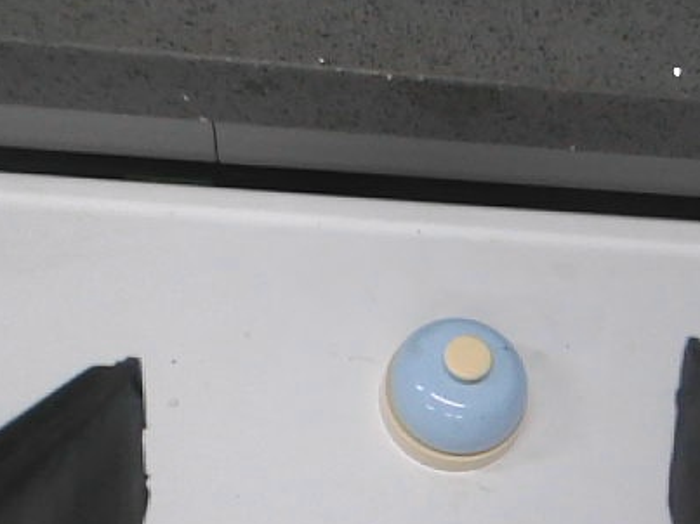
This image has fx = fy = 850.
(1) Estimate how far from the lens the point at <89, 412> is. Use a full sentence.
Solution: The camera sees the point at <89, 412> at a depth of 3.7 inches.
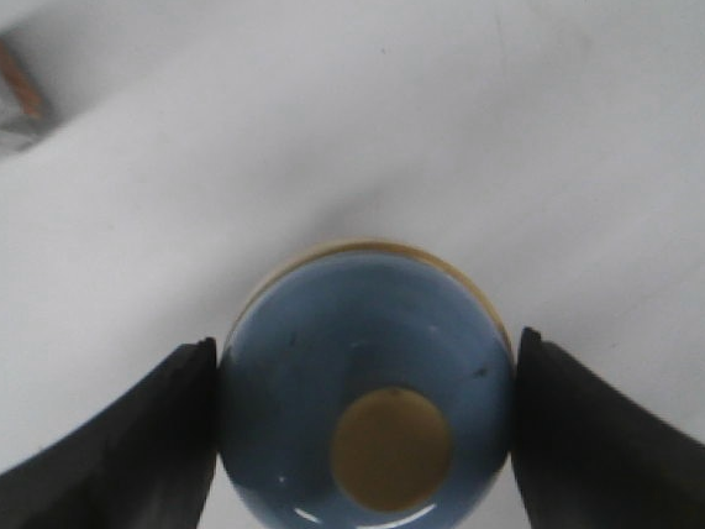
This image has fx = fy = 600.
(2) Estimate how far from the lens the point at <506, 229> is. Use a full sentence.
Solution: The camera sees the point at <506, 229> at a depth of 8.9 inches.
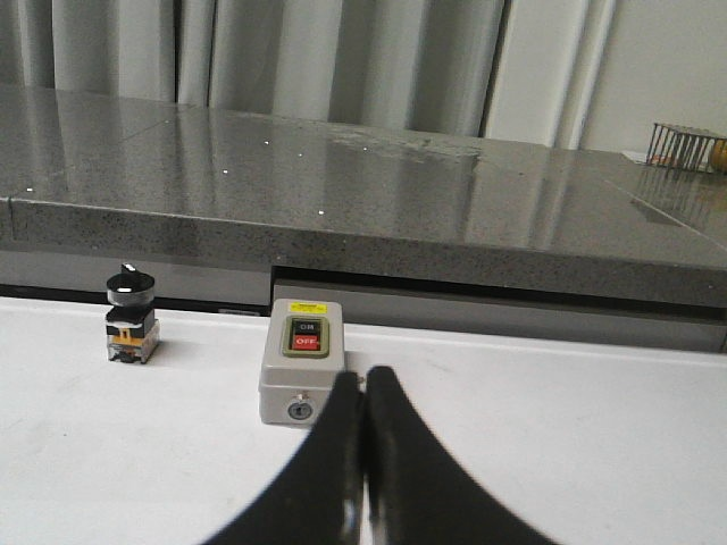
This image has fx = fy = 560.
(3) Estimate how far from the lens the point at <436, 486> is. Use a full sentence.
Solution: The camera sees the point at <436, 486> at a depth of 2.8 inches.
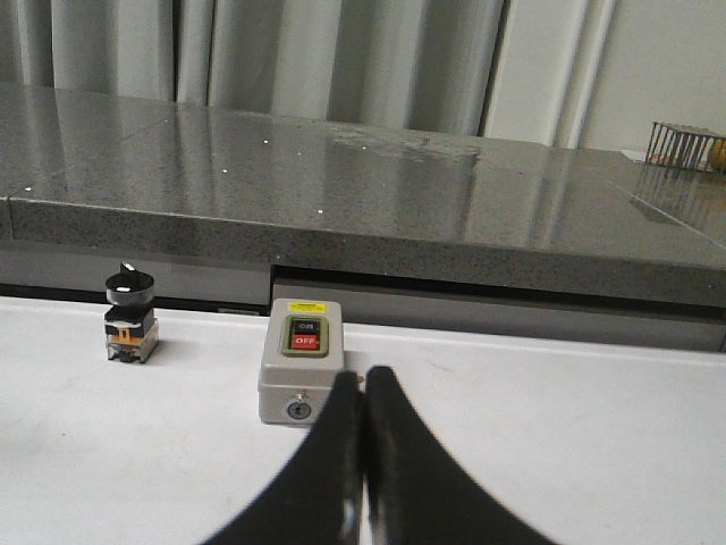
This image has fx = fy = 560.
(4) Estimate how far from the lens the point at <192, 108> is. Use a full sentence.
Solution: The camera sees the point at <192, 108> at a depth of 40.2 inches.
